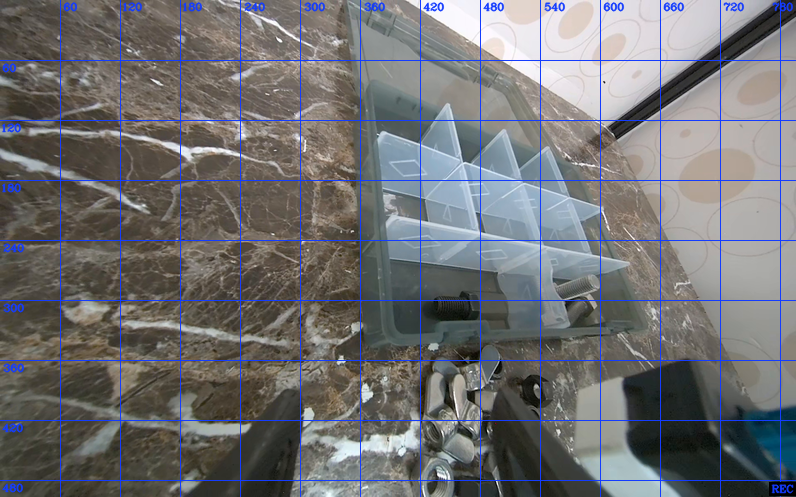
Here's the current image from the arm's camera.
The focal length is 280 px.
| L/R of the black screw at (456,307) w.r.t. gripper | Right |
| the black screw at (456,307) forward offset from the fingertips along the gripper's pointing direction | 11.4 centimetres |
